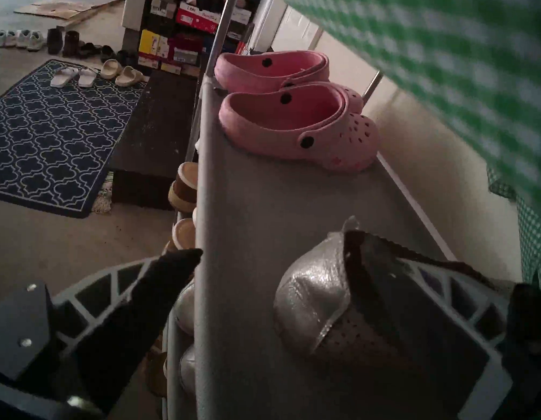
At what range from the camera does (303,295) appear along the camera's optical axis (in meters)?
0.147

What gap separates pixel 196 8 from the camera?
1.492 metres

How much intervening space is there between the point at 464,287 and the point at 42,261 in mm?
1019

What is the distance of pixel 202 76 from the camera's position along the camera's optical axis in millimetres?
1228

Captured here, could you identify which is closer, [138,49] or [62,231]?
[62,231]

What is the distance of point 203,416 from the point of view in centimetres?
11.2

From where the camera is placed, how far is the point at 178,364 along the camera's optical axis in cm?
26.4

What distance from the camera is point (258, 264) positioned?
0.619ft

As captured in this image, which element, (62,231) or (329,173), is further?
(62,231)

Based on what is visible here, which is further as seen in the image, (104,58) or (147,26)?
(104,58)

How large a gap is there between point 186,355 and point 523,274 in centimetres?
34.1

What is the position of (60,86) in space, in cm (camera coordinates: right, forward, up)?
(-123.0, 129.5, 69.1)

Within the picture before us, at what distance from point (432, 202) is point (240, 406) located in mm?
327

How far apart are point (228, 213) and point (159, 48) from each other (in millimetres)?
1983

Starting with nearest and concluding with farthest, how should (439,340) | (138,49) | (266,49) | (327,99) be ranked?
1. (439,340)
2. (327,99)
3. (266,49)
4. (138,49)

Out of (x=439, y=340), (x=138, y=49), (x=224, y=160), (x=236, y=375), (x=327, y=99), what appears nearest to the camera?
(x=439, y=340)

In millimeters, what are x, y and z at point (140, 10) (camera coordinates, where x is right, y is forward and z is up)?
(-915, 1524, 1354)

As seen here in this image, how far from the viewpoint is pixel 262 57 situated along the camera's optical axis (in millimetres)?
377

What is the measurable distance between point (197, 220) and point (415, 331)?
154 mm

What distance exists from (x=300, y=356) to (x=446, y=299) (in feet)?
0.341

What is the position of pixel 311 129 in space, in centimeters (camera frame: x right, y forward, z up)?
(4.5, 28.0, 8.9)

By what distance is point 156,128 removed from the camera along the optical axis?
112.5 centimetres

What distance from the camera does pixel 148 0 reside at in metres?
1.428
